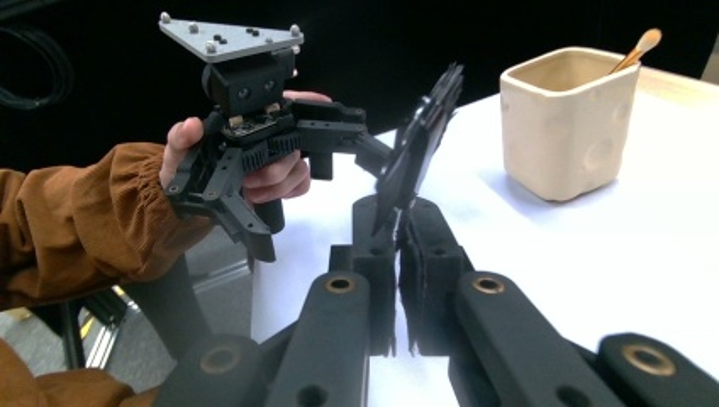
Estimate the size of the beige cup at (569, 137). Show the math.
Actual span ≈ 13.8 cm
Endpoints: (569, 48), (569, 199)
Span in the image = 199 - 48 = 151 px
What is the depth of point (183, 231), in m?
0.321
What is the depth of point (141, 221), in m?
0.308
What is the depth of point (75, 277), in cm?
33.6
